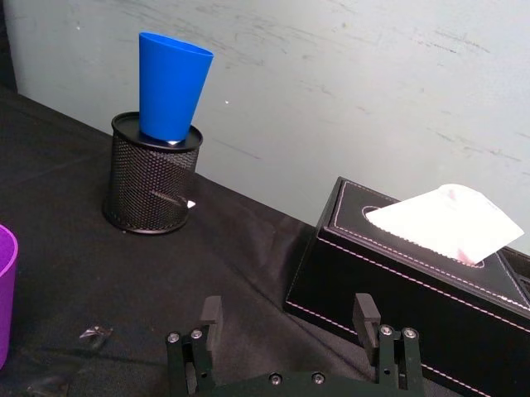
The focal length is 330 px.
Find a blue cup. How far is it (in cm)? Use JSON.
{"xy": [174, 65], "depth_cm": 26.0}
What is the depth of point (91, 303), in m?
0.24
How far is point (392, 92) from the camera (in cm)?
58.4
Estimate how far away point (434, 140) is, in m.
0.59
